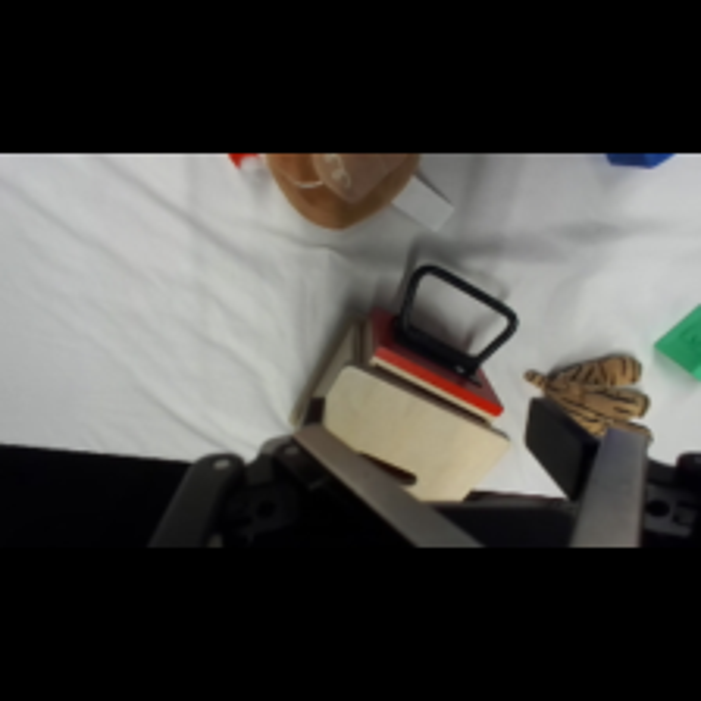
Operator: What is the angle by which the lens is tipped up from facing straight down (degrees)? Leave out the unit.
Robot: 27
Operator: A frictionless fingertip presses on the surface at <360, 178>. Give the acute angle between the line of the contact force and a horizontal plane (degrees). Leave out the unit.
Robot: 75
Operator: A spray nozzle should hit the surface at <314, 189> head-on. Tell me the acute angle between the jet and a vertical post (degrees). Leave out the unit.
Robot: 20
